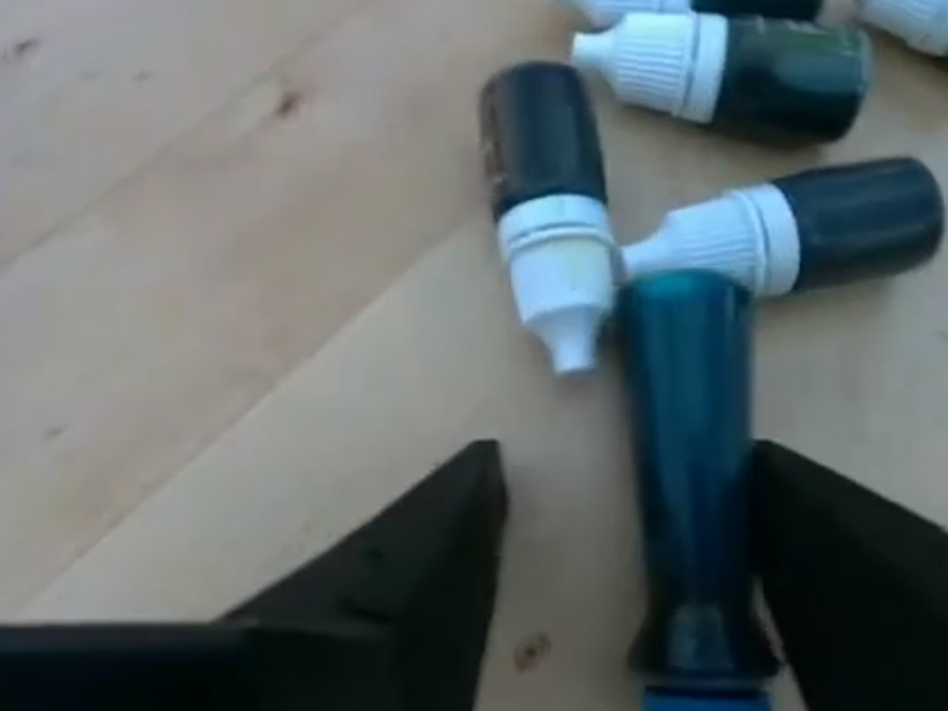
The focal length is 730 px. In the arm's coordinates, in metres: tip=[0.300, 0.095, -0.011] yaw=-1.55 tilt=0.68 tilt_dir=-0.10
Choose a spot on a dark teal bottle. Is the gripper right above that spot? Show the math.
Dark teal bottle: at (694, 466)
Spot straight below the gripper: (620, 465)
Offset right in the image ≈ 0.008 m
Offset up in the image ≈ -0.002 m
Image right, in the arm's axes = (cos(yaw), sin(yaw)) = (cos(-1.55), sin(-1.55)) = (0.021, -1.000)
Image up, in the arm's axes = (-sin(yaw), cos(yaw)) = (1.000, 0.021)
Move = offset right × image right + offset up × image up = 0.008 × (0.021, -1.000) + (-0.002) × (1.000, 0.021) = (-0.002, -0.008) m
New position = tip + move = (0.300, 0.095) + (-0.002, -0.008) = (0.298, 0.087) m
Distance to move = √((-0.002)² + (-0.008)²) = 0.008 m
Lined up (within 0.02 m)? 0.008 < 0.02, so yes
